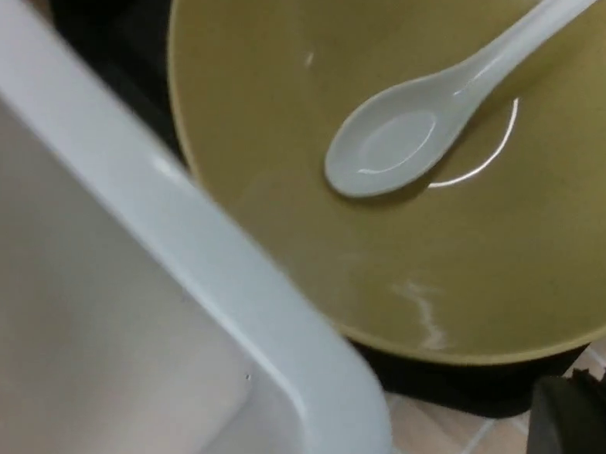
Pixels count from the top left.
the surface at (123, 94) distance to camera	30 cm
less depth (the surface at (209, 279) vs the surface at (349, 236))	The surface at (209, 279)
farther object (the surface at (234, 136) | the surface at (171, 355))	The surface at (171, 355)
